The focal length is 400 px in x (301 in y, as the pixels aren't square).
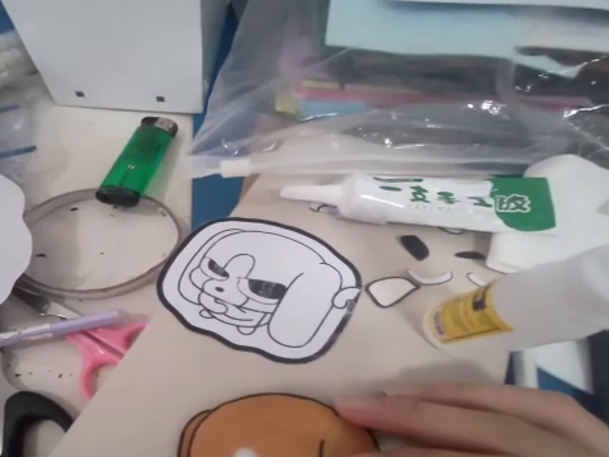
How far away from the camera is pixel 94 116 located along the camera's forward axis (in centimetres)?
23.9

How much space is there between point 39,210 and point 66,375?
11.3 cm

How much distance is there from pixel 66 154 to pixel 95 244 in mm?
81

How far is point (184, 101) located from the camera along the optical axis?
9.73 inches

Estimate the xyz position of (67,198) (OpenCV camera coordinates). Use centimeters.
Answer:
(-12.5, -2.3, 19.7)

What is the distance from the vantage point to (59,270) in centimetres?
17.1

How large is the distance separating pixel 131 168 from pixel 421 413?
18.7 centimetres

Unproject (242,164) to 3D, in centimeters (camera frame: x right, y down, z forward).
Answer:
(-2.5, -3.3, 16.2)

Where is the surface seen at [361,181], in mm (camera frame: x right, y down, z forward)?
(22, -26, 185)

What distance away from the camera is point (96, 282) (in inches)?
6.74

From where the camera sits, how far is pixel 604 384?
0.190 meters

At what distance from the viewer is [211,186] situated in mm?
215

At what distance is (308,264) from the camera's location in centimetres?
17.6

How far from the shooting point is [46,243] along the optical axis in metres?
0.178

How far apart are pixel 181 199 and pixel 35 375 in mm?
136

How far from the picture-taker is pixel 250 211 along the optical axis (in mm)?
190
